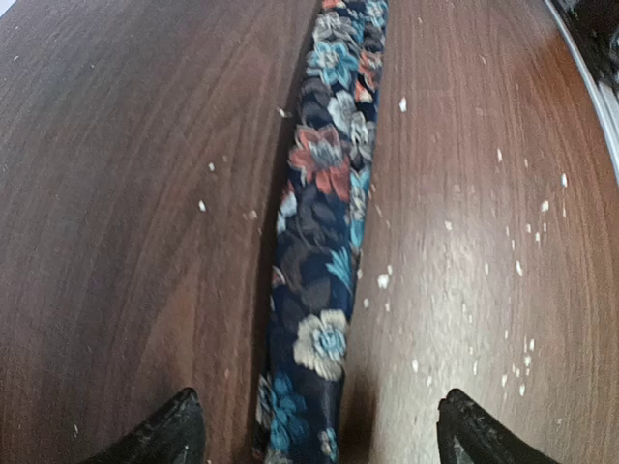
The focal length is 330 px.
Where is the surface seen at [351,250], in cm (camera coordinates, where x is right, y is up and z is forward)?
(1.4, -0.4, 13.1)

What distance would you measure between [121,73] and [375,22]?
179 mm

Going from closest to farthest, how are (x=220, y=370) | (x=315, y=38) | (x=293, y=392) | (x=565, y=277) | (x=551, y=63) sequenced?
(x=293, y=392) < (x=220, y=370) < (x=565, y=277) < (x=315, y=38) < (x=551, y=63)

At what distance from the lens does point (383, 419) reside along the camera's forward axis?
123 millimetres

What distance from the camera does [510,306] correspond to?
0.14 metres

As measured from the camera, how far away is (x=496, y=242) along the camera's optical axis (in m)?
0.15

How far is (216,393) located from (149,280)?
2.33 inches

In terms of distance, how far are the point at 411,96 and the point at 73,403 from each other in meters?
0.25

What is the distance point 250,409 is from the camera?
12.2cm

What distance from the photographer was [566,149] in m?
0.18

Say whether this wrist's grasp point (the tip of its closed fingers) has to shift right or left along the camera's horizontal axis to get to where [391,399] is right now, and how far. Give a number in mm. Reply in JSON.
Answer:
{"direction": "right", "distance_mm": 30}

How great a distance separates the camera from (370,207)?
0.15 metres

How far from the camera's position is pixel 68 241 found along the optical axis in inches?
5.48

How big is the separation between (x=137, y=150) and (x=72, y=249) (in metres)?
0.07

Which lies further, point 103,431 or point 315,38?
point 315,38

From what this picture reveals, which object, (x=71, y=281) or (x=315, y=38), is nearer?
(x=71, y=281)

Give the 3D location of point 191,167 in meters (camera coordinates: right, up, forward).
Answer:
(-0.064, 0.038, 0.155)

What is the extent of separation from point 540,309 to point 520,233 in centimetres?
4.2

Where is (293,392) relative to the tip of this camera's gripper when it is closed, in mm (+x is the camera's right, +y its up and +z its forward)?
(-10, 0, 12)

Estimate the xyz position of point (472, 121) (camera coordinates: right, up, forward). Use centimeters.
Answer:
(9.4, 7.4, 17.5)

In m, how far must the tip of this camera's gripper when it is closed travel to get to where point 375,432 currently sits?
0.05

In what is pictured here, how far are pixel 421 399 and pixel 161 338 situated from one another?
0.385ft

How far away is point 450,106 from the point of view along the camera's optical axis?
0.18 metres

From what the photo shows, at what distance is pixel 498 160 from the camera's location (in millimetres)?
167

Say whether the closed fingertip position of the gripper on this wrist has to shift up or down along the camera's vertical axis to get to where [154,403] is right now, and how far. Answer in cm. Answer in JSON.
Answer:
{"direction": "down", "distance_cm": 1.8}

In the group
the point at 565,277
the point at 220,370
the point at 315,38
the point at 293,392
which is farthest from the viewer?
the point at 315,38
